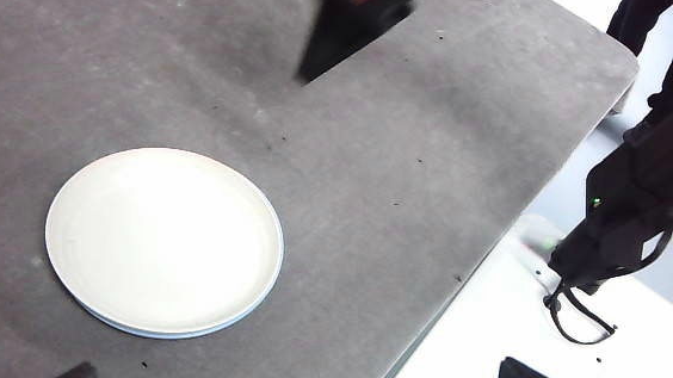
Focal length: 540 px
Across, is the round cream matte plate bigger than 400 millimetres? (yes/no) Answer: no
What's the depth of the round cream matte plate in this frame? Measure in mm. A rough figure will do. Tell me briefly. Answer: It's about 513 millimetres away.
